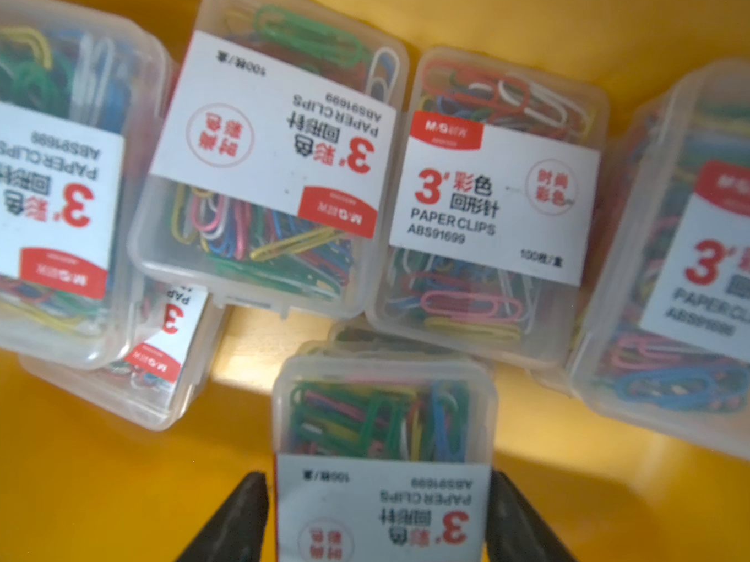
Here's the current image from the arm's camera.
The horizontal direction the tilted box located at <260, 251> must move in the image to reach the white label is right.
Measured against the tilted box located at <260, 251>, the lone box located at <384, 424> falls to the right in the image.
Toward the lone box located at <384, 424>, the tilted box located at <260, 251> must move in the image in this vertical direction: down.
